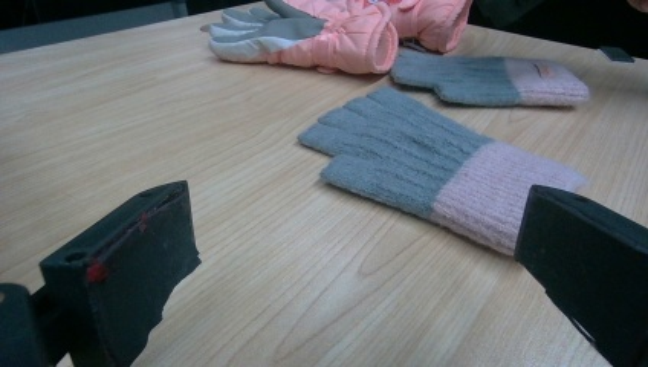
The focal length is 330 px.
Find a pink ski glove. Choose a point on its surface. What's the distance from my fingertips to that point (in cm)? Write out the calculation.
Where the fingertips would meet: pixel (352, 205), depth ≈ 11.4 cm
Pink ski glove: pixel (347, 42), depth ≈ 29.4 cm
Ahead = object depth − fingertip depth = 29.4 − 11.4 = 18.0 cm
Right of the fingertips ≈ 1.1 cm
Down from the fingertips ≈ -13.3 cm
Straight-line distance = √(ahead² + right² + down²) = √(18.0² + 1.1² + (-13.3)²) = 22.4 cm
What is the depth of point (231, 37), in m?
0.343
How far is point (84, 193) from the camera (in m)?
0.191
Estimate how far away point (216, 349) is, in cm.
12.4
